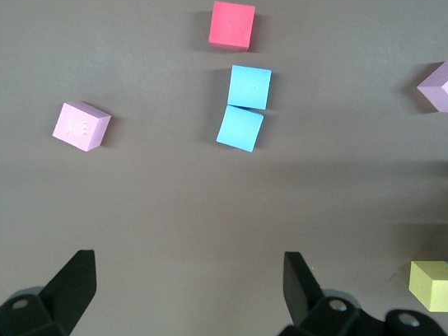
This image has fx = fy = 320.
Operator: In gripper-forward terms, how far away is the pink block at <81, 125> from the tips? Use millimeters. Answer in a sentence.
Robot: Moving straight along its axis, the tool tip reaches the level of the pink block at <81, 125> after 359 millimeters.
Operator: Should you shift left or right to be lined up with the pink block at <81, 125>? Answer in a sentence.
Robot: Measured against the claw, the pink block at <81, 125> lies left.
Operator: What's the depth to the light blue block at <240, 124>? Use millimeters. Answer in a sentence.
Robot: The light blue block at <240, 124> is at a depth of 502 millimeters.
Operator: End effector frame, image vertical: up or down toward the pink block at <81, 125>? Answer in a sentence.
Robot: In this camera frame, the fingers aim at the pink block at <81, 125> once they move up.
Operator: Lining up with the light blue block at <240, 124> — what's the left/right and up/down move for the gripper? Use millimeters. Answer in a sentence.
Robot: Before approaching the light blue block at <240, 124>, the arm must first move 59 millimeters to the right and 71 millimeters up.
